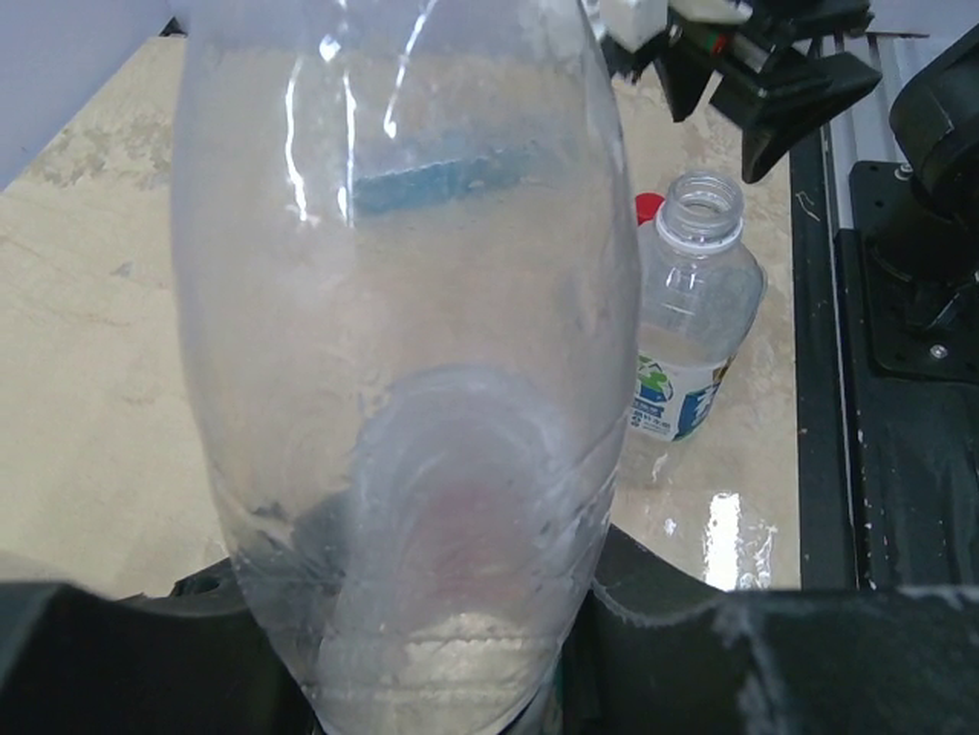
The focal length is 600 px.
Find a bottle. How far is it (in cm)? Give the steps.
Position in the image: (701, 276)
Edge pixels: (641, 306), (756, 311)
Size in pixels = sqrt((756 - 641)^2 + (311 - 306)^2) = 115 px
Actual size: about 4.6 cm
Distance from the camera = focal length * actual size / size in pixels = 600 * 4.6 / 115 = 24.0 cm
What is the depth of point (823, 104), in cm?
27.0
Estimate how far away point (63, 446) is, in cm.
40.2
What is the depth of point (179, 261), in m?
0.439
